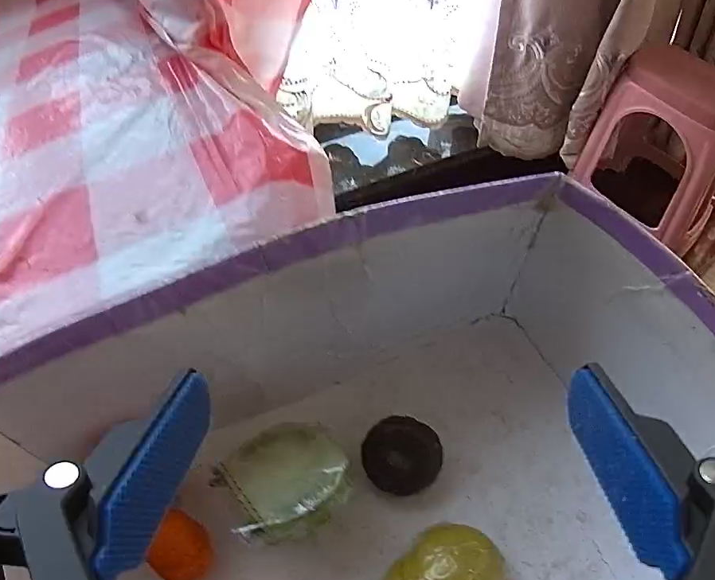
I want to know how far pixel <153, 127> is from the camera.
About 9.5 inches.
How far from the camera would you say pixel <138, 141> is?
Roughly 9.2 inches from the viewpoint.
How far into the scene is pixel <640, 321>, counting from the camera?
8.2 inches.
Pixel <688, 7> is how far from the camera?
Roughly 36.5 inches.
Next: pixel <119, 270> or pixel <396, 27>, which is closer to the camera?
Should be pixel <119, 270>.
